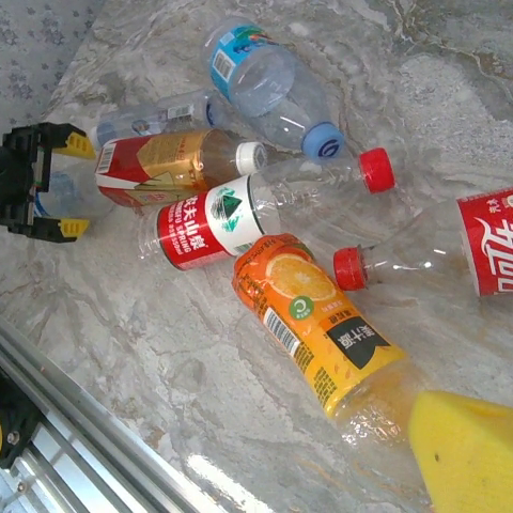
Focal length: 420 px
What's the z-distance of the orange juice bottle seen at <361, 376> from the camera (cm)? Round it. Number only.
23

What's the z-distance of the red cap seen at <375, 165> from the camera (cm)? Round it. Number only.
30

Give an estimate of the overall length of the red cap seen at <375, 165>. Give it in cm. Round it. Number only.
3

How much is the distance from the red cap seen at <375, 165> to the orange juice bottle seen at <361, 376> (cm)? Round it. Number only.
15

